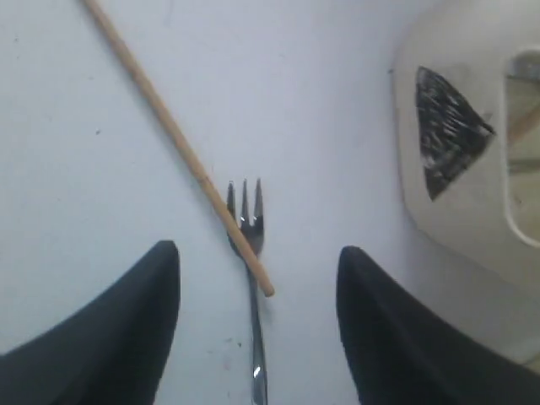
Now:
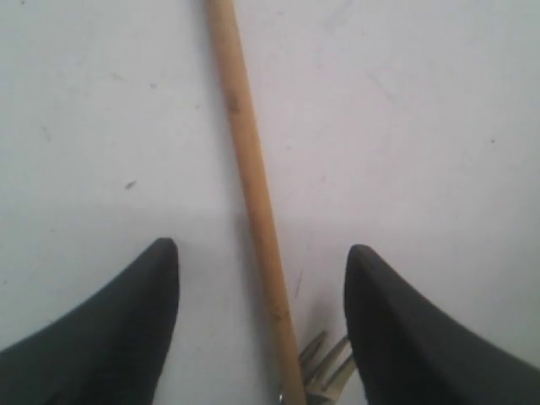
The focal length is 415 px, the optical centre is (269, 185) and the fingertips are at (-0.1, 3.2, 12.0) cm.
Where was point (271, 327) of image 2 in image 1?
[202, 190]
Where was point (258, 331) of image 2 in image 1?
[202, 207]
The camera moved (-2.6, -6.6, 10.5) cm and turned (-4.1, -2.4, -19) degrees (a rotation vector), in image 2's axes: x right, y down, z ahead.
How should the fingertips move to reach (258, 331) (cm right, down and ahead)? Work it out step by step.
Same point in image 1: (202, 207)
Lens distortion: small
Corrected for the turn = (202, 207) rotated by (4.1, 2.4, 19) degrees = (221, 158)
Disparity in y = 158 - 331 = -173 px
Pixels from centre = 158 - 185 = -27 px
Depth = (focal length * move down - pixels from centre * move ahead) / disparity = (415 * (-6.6) - (-27) * 10.5) / (-173) = (-2739 - (-283.5)) / (-173) = -2455.5 / (-173) = 14.2 cm
Right of the camera = (x - centre x) * depth / focal length = (258 - 269) * 14.2 / 415 = -0.4 cm
Down from the camera = (y - centre y) * depth / focal length = (331 - 185) * 14.2 / 415 = 5.0 cm
From the fingertips = (right, down, depth) - fingertips = (-0.4, 5.0, 14.2) - (-0.1, 3.2, 12.0) = (-0.3, 1.8, 2.2) cm
If I closed now, would that point be between the fingertips? no
